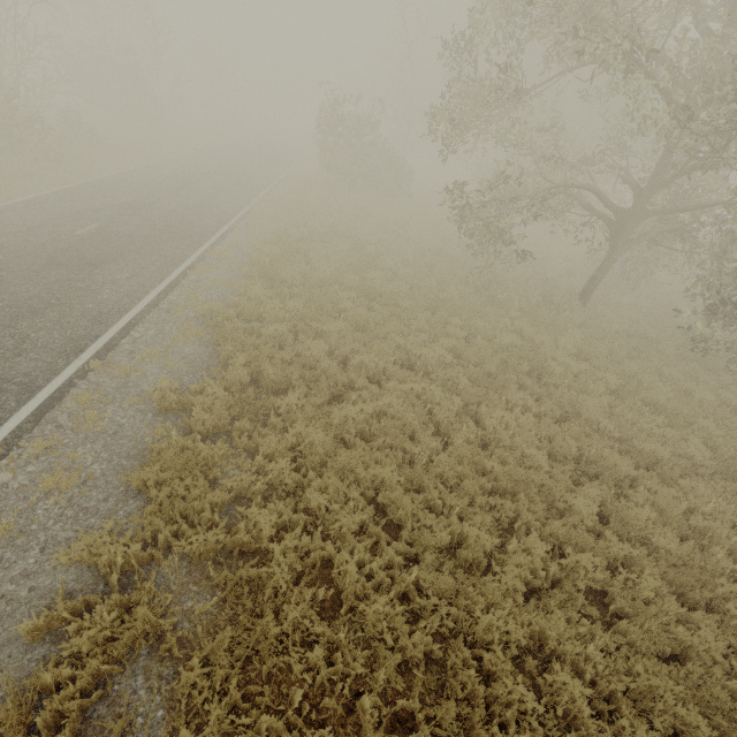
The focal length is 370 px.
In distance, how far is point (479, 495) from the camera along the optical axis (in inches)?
251

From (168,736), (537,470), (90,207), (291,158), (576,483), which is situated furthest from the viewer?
(291,158)

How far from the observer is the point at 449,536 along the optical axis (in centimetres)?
550

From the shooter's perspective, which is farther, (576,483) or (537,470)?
(576,483)

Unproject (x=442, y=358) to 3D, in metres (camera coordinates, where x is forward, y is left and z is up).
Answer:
(9.55, -1.92, 0.25)

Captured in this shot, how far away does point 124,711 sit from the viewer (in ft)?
11.6

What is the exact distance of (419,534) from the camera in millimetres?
5250

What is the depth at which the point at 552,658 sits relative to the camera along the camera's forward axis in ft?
15.8

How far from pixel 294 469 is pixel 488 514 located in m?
3.41

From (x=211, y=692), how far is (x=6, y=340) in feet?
25.0

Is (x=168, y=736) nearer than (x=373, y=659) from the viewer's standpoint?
Yes

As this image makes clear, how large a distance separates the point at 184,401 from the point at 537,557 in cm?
650

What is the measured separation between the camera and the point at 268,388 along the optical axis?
781cm

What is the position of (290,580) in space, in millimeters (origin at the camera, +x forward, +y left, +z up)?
(4602, 971, -2653)

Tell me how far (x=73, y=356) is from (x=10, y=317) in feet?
6.59

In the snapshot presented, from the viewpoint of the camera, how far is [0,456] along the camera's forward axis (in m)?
5.47

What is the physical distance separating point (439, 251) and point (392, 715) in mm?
16197

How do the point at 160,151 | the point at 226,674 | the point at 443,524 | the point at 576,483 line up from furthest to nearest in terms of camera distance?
the point at 160,151
the point at 576,483
the point at 443,524
the point at 226,674

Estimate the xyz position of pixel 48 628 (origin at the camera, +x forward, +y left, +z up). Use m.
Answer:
(3.97, 3.45, -2.80)

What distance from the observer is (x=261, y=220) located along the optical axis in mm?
17344

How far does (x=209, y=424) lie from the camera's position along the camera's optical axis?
643 cm

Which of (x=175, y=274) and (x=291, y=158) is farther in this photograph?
(x=291, y=158)

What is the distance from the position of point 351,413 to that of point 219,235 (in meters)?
10.9
